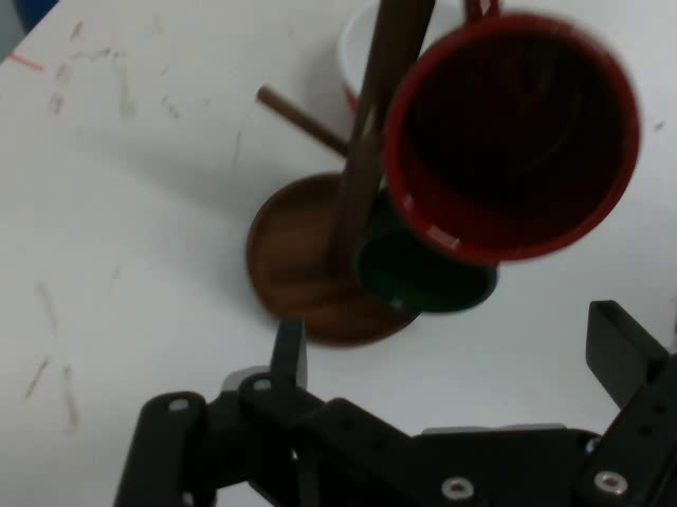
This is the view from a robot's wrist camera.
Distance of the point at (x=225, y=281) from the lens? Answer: 45cm.
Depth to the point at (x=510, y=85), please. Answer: 31cm.
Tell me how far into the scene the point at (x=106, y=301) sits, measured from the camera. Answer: 43cm.
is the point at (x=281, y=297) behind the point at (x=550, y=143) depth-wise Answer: Yes.
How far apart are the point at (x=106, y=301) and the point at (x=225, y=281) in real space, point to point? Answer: 8cm.
